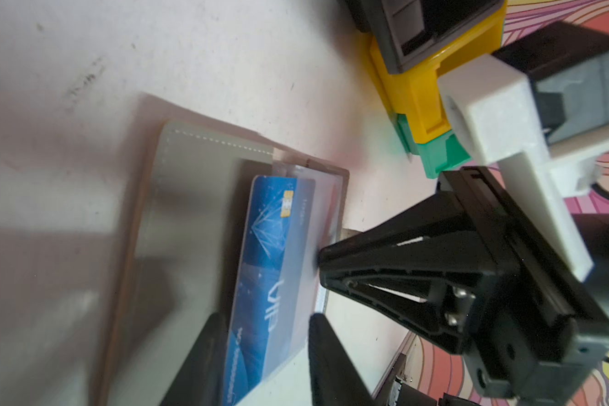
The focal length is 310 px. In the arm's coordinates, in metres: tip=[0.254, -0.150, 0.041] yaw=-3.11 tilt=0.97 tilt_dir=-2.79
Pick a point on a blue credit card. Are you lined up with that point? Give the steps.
Blue credit card: pixel (280, 198)
Spot straight below the gripper: (192, 296)
Offset right in the picture ≈ 0.042 m
Offset up in the picture ≈ 0.026 m
Picture right, in the arm's axes = (cos(yaw), sin(yaw)) = (cos(-3.11), sin(-3.11)) = (-1.000, -0.032)
Picture up, in the arm's axes = (-sin(yaw), cos(yaw)) = (0.032, -1.000)
Move = offset right * picture right + offset up * picture up = 0.042 * (-1.000, -0.032) + 0.026 * (0.032, -1.000) = (-0.041, -0.027) m
New position = tip + move = (0.254, -0.150) + (-0.041, -0.027) = (0.213, -0.177) m
Length of the move = sqrt((-0.041)^2 + (-0.027)^2) = 0.049 m
Lined up (within 0.02 m)? 0.049 >= 0.02, so no
